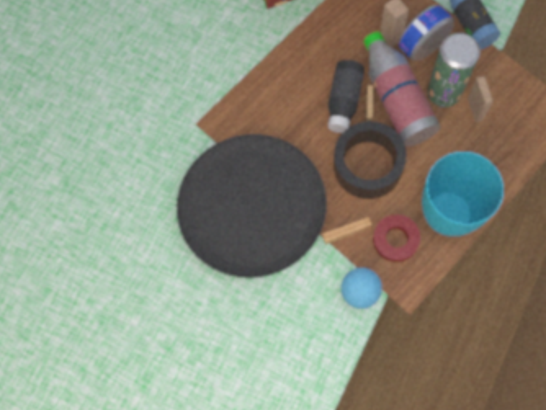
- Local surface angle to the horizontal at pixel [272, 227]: 0 deg
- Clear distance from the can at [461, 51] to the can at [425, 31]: 3.5 cm
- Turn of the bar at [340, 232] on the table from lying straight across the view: 19 deg
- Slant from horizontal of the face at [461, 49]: 0 deg
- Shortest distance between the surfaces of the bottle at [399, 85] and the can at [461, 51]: 1.4 cm
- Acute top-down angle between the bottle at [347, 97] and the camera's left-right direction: 78 deg
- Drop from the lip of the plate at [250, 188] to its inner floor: 1.5 cm
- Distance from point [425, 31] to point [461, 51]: 9.0 cm
